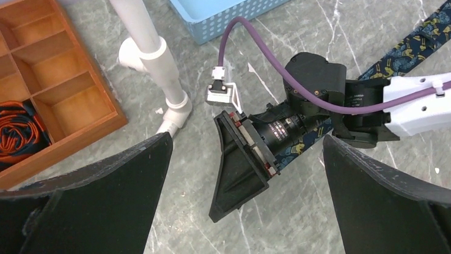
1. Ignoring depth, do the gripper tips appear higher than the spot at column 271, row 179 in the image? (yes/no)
yes
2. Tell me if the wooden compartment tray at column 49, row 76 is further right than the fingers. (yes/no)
no
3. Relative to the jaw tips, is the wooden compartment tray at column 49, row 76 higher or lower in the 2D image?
higher
